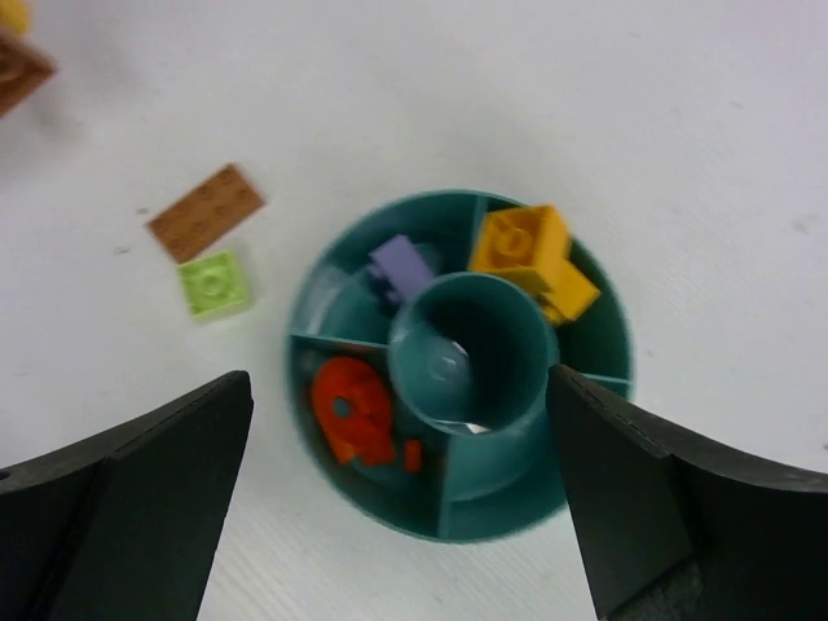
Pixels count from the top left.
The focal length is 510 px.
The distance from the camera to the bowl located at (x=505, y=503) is 9.1 in.
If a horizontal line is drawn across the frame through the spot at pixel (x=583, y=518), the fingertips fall above it.
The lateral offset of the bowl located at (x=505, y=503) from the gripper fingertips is 1.8 in to the right.
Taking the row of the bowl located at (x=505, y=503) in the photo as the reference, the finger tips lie above it.
